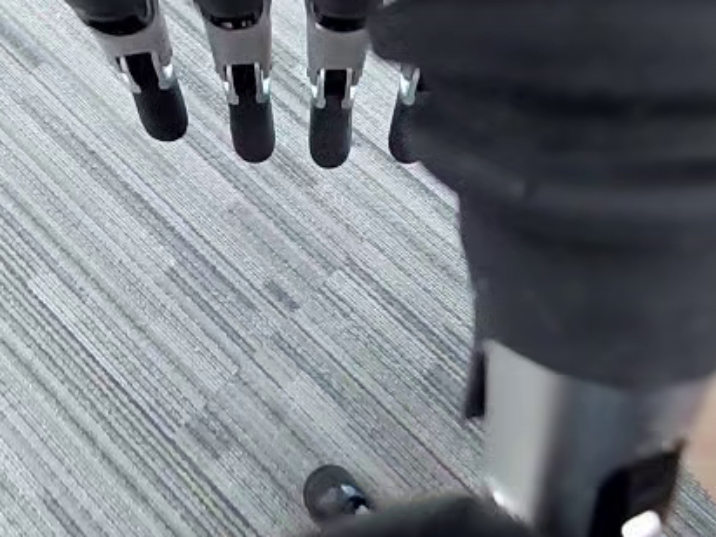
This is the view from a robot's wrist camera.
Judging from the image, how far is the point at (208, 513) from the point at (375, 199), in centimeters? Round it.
about 38 cm

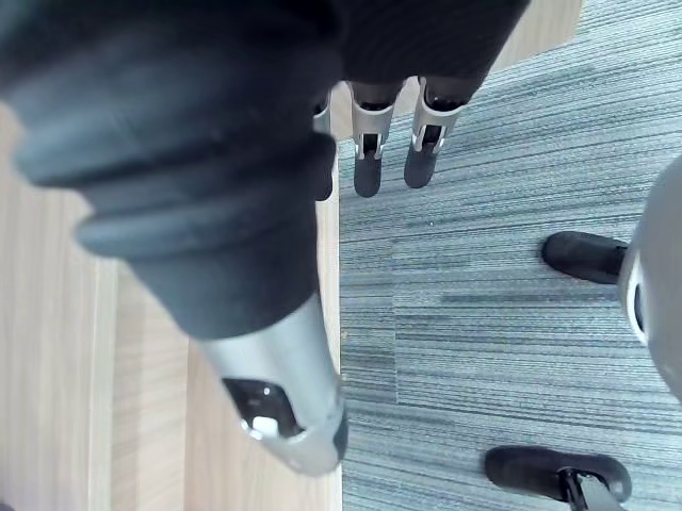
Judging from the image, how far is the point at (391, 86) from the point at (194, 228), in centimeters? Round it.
about 10 cm

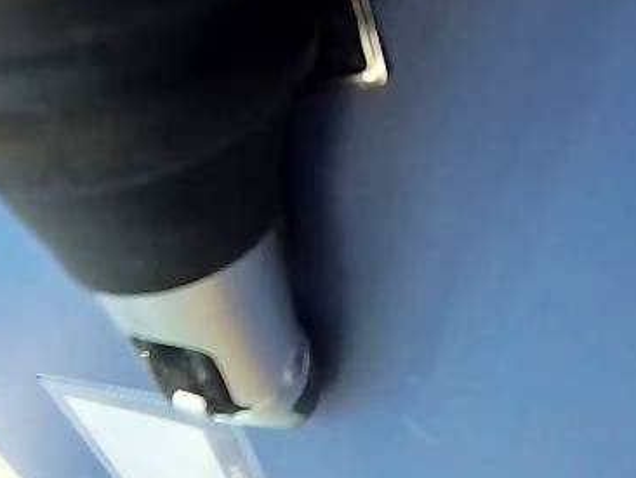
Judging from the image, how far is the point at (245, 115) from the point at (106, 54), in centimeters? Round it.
about 2 cm

